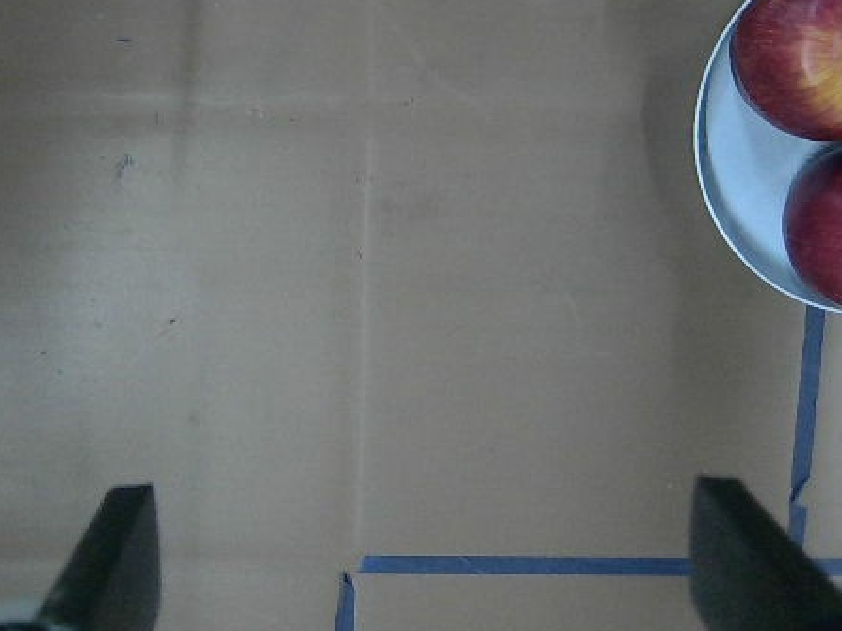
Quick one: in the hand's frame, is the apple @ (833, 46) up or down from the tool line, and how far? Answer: up by 93 millimeters
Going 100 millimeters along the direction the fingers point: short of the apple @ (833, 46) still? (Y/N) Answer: Y
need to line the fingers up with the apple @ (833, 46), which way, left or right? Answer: right
